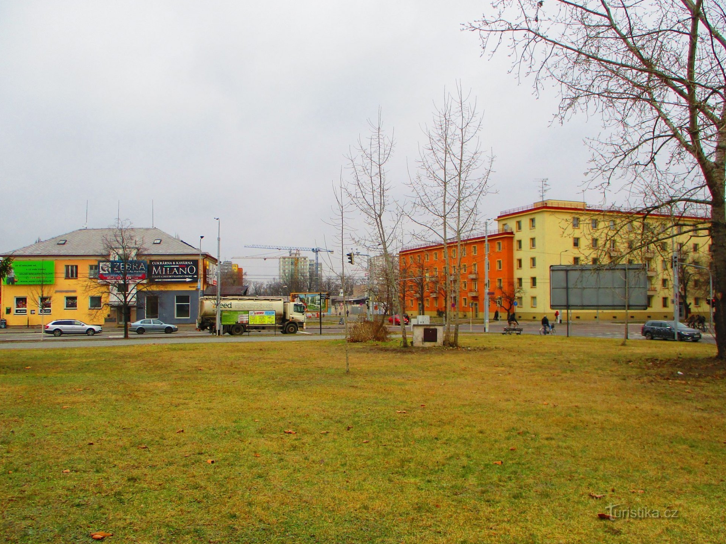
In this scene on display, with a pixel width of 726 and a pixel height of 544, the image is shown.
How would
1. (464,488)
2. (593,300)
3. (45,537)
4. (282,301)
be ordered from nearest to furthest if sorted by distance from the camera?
(45,537) → (464,488) → (593,300) → (282,301)

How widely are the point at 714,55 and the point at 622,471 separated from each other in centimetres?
991

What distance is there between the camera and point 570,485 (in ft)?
17.3

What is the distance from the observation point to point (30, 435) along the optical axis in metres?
7.16

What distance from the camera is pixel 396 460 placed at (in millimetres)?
6134

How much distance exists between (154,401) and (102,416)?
5.10ft

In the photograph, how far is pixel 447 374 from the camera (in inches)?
555

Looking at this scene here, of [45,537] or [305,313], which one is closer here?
[45,537]

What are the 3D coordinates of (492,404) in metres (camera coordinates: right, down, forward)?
(2.30, 2.36, 9.65)

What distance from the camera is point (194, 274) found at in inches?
2228

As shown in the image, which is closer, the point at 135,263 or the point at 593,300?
the point at 593,300

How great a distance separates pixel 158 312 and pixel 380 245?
3990cm

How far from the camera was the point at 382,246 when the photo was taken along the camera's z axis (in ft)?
78.7

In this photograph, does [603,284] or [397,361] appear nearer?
[397,361]

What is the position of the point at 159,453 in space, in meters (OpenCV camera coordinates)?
(-2.42, 2.16, 6.37)

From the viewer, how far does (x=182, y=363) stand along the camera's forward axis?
17.4m

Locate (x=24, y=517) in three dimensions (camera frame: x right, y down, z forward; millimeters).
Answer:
(-2778, 2016, 4371)

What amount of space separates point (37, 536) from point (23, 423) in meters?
4.77

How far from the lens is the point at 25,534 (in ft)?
13.2

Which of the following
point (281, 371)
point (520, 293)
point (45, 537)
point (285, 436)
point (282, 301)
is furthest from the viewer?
point (520, 293)

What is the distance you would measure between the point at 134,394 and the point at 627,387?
10214 mm

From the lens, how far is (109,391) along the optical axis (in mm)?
11300

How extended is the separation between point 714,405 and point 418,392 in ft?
16.9
